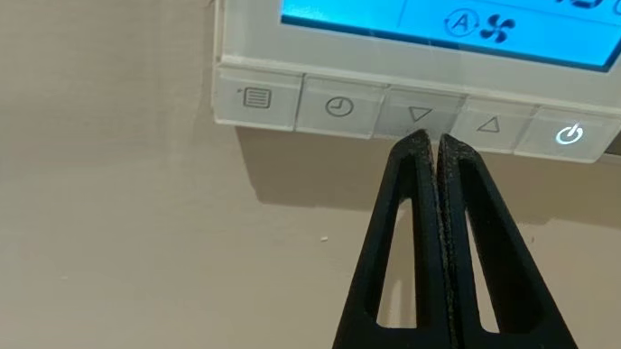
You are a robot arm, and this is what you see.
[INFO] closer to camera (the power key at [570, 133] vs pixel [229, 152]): power key at [570, 133]
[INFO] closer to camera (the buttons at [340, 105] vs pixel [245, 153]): buttons at [340, 105]
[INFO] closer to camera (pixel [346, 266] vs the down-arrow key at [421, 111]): down-arrow key at [421, 111]
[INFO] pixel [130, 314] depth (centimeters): 21
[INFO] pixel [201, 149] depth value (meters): 0.15
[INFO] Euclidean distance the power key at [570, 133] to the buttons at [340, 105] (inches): 2
